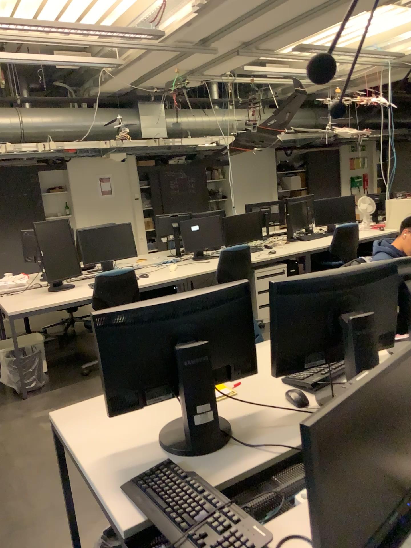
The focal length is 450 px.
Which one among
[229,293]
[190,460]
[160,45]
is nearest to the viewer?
[190,460]

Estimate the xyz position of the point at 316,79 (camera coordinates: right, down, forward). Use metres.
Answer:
(0.20, -0.33, 0.80)

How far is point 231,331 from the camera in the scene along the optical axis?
157 cm

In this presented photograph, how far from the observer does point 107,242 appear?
455 centimetres

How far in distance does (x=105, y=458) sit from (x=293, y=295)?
0.81 m

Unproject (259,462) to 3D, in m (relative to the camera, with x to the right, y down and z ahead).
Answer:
(0.16, 0.58, 1.36)

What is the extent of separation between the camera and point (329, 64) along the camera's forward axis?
0.74 m

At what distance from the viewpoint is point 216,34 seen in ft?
12.7

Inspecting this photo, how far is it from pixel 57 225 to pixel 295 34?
9.12 ft

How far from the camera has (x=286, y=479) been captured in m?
1.36

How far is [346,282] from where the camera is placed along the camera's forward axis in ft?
5.39

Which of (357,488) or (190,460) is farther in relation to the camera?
(190,460)

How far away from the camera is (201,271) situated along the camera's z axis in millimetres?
4645

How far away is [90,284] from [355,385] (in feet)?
11.3

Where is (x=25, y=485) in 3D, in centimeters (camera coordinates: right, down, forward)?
(-99, 120, 251)

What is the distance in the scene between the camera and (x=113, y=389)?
1.46 meters

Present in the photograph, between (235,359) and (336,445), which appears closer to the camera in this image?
(336,445)

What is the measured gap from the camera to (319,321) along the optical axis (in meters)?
1.61

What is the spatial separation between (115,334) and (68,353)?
10.1 feet

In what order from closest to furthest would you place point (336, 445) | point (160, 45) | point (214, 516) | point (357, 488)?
point (336, 445), point (357, 488), point (214, 516), point (160, 45)

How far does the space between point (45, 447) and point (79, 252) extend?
2.04 meters

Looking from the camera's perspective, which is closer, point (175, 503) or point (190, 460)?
point (175, 503)

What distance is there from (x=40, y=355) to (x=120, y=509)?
2.83 metres
